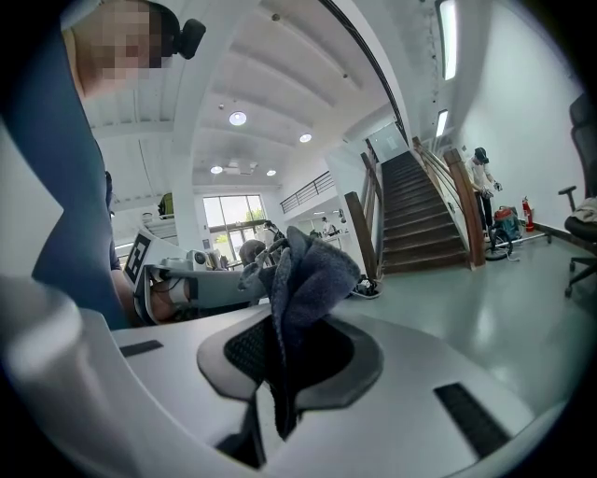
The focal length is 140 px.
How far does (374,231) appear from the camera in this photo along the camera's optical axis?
232.7 centimetres

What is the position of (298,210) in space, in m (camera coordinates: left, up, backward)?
(-0.181, 1.454, -8.243)

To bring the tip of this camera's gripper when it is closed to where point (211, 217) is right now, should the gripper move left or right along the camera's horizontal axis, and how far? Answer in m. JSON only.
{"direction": "left", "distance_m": 4.414}

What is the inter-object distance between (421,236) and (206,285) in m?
2.527

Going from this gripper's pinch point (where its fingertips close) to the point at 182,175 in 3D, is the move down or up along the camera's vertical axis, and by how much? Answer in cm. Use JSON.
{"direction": "up", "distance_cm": 80.6}

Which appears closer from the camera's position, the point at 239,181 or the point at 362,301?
the point at 362,301

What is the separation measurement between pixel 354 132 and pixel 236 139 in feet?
17.716

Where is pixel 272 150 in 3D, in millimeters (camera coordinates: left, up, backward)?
(1163, 4259, -6449)

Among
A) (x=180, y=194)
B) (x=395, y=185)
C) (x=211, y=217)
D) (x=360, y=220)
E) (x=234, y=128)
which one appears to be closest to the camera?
(x=180, y=194)

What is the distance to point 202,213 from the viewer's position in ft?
20.343

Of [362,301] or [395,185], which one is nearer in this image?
[362,301]

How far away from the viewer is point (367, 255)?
73.86 inches

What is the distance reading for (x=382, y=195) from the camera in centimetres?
320.1

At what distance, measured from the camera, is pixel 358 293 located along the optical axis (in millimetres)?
1472

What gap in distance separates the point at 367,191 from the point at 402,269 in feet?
5.410

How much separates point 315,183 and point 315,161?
45.94 inches

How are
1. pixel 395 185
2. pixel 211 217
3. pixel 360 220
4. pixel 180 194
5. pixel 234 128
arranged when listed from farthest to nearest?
pixel 211 217, pixel 234 128, pixel 395 185, pixel 360 220, pixel 180 194

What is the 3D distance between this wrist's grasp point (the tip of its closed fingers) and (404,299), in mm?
1663

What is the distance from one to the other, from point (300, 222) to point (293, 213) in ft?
2.961

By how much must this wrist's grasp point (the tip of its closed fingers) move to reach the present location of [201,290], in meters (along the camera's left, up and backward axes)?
(0.097, -0.008, -0.025)

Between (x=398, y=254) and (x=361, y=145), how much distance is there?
14.021 ft

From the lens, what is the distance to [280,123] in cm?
520.2

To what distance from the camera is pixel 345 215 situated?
204.4cm

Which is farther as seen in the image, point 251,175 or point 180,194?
point 251,175

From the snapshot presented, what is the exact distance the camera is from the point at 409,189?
2.611 m

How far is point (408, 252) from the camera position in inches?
67.57

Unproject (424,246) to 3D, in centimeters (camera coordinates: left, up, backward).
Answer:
(-181.2, -15.4, -156.6)
